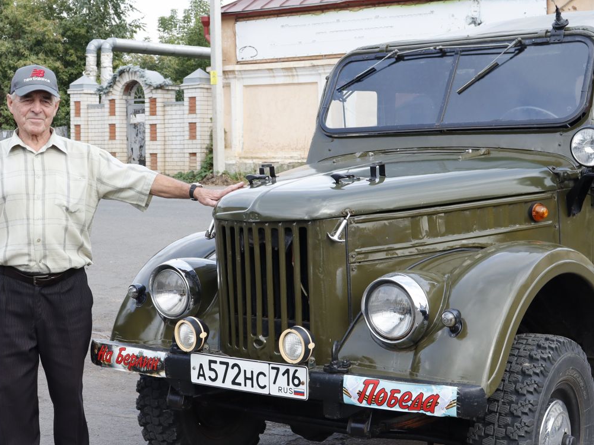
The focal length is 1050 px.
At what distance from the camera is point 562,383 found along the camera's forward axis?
13.1ft

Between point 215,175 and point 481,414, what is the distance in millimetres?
19124

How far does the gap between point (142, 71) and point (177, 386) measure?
2279 cm

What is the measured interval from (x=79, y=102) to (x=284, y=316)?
966 inches

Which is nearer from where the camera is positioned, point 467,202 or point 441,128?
point 467,202

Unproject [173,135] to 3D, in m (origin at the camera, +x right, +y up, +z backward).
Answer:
(-3.02, 2.12, -25.75)

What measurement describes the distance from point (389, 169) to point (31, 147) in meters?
1.51

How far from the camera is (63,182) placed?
438cm

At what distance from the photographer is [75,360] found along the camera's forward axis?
14.5 feet

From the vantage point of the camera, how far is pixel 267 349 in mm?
3952

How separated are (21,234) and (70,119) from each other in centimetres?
2521

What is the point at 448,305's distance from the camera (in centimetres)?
373

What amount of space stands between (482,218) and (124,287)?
6.04 m

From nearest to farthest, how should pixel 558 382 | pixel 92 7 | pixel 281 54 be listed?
pixel 558 382 < pixel 281 54 < pixel 92 7

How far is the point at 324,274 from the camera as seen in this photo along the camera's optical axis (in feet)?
12.5

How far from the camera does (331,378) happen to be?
3670mm

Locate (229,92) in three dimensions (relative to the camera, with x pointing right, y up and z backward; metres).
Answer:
(-1.59, 3.07, -24.78)

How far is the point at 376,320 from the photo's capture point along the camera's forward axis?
146 inches

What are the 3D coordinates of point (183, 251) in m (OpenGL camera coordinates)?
(-0.51, -0.13, -4.74)

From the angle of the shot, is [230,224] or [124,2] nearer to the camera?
[230,224]

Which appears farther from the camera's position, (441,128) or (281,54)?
(281,54)

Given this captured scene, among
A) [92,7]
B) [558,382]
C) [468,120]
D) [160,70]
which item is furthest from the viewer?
[160,70]

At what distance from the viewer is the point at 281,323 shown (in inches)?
154
